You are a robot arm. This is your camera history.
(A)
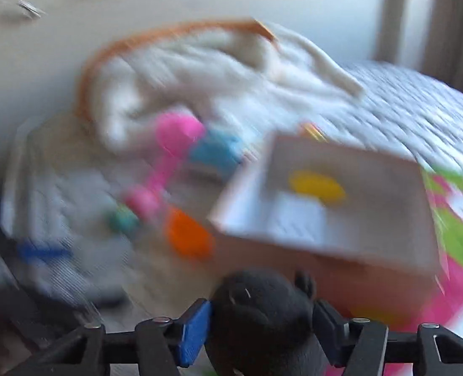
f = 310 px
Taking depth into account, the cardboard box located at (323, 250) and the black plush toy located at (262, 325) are 12 centimeters apart.
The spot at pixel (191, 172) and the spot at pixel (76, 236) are 18 centimeters apart.
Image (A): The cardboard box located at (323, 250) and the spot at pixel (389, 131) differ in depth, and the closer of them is the cardboard box located at (323, 250).
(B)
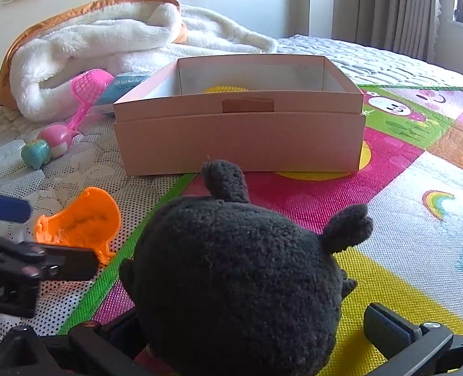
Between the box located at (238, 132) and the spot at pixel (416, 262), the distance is 16 centimeters.
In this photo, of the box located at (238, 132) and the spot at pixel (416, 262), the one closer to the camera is the spot at pixel (416, 262).
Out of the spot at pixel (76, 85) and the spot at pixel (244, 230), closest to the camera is the spot at pixel (244, 230).
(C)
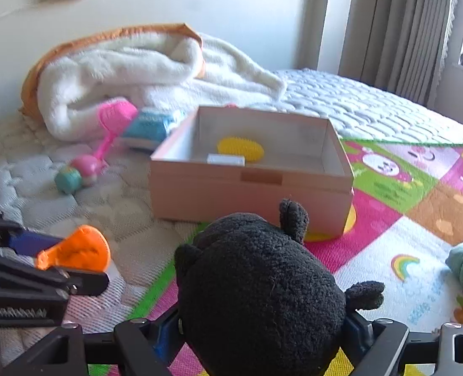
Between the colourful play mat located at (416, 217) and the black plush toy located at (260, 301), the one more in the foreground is the black plush toy.
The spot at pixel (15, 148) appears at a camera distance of 48 centimeters.
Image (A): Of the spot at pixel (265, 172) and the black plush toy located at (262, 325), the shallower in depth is the black plush toy located at (262, 325).
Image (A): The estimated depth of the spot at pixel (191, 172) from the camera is 44 centimeters.
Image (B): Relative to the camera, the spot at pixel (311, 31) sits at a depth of 140 centimeters.
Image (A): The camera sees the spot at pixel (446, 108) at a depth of 77 centimeters.
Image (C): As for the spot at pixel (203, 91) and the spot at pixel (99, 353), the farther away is the spot at pixel (203, 91).
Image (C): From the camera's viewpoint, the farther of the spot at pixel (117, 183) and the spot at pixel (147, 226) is the spot at pixel (117, 183).
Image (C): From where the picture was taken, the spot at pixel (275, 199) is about 29 centimeters away.
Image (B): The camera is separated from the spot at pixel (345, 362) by 12 centimeters.
